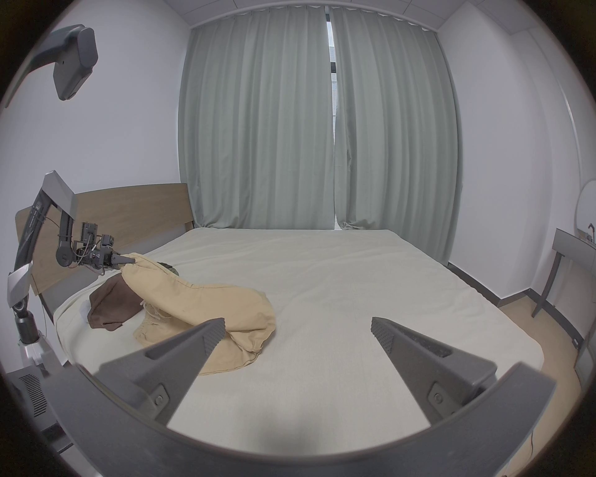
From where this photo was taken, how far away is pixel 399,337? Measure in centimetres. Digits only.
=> 6.6
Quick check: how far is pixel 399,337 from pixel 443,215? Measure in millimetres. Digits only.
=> 1834
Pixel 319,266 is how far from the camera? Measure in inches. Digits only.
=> 29.9
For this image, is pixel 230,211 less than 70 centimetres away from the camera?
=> no
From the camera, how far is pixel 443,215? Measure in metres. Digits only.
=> 1.234
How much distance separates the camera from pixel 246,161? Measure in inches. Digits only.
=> 52.3
